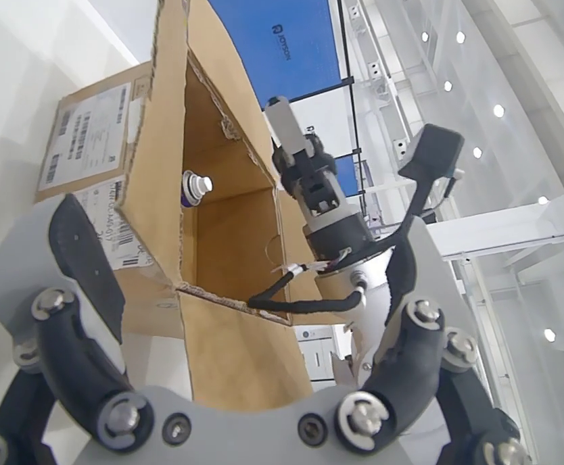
If I drew a straight line from pixel (357, 234) to pixel (316, 184), how long would it be? (in cm) -> ~5.7 cm
which one is more distant pixel (357, 234) or pixel (343, 61) -> pixel (343, 61)
Is pixel (285, 140) at less than 20 cm from the camera? (Y/N) -> N
Tell me how far into the scene pixel (316, 184) sits, measured from the camera. (in cm) -> ~28.7 cm
how much farther is pixel (220, 183) compared to pixel (30, 183)
(in cm) -> ~25.8 cm
What's the range from the camera to pixel (207, 40)? (in cm) -> ~34.1 cm
